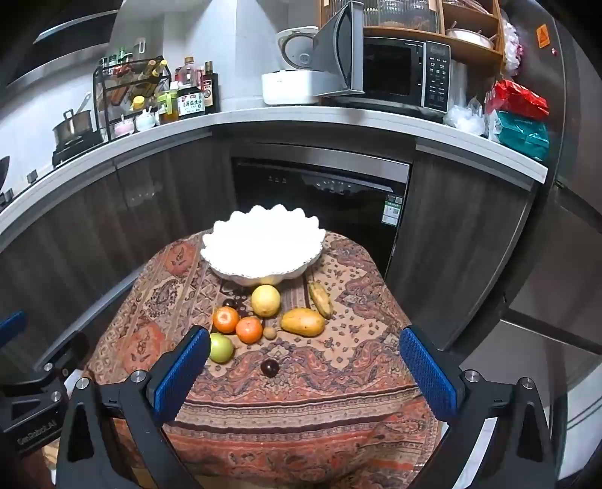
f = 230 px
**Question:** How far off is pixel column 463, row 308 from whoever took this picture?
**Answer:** 604 mm from the camera.

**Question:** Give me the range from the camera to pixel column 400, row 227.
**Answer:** Looks like 588 mm.

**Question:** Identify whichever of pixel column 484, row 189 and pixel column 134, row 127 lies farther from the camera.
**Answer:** Probably pixel column 134, row 127.

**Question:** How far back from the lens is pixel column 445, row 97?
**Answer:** Around 462 mm.

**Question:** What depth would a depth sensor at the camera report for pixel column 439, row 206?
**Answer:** Estimated at 497 mm.

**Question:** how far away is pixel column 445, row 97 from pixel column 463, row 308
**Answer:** My estimate is 658 mm.

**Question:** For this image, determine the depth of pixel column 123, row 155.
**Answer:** Roughly 434 mm from the viewpoint.

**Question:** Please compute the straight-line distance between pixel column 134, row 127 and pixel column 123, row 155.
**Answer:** Roughly 344 mm in a straight line.

